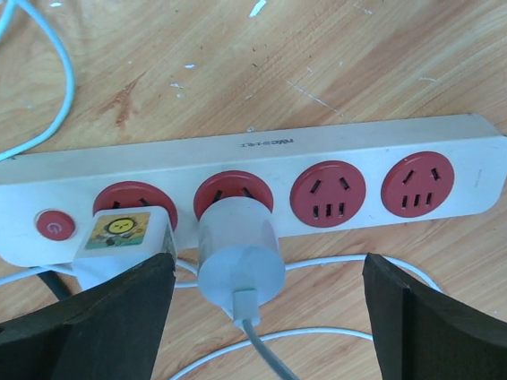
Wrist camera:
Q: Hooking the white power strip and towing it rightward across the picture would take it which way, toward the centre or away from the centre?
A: toward the centre
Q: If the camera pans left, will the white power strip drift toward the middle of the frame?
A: yes
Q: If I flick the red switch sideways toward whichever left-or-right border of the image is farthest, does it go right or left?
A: right
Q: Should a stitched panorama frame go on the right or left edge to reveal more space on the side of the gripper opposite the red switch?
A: right
